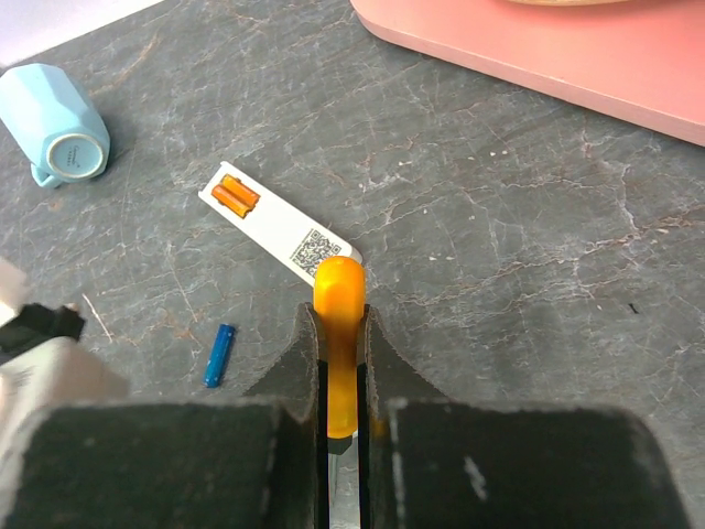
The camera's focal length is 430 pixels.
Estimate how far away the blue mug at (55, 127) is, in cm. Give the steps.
Real size ≈ 12.1 cm
Edges: (21, 67), (85, 178)
Size in the image = sqrt((85 - 21)^2 + (178 - 67)^2) = 128 px
Depth = focal length * real size / size in the image = 430 * 12.1 / 128 = 40.6 cm
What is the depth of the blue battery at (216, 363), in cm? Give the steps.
Real size ≈ 4.3 cm
Edges: (209, 387), (228, 325)
Size in the image = sqrt((228 - 209)^2 + (387 - 325)^2) = 65 px
Depth = focal length * real size / size in the image = 430 * 4.3 / 65 = 28.4 cm
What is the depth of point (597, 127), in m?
0.249
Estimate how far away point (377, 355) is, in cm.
10.5
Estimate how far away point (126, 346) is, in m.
0.342
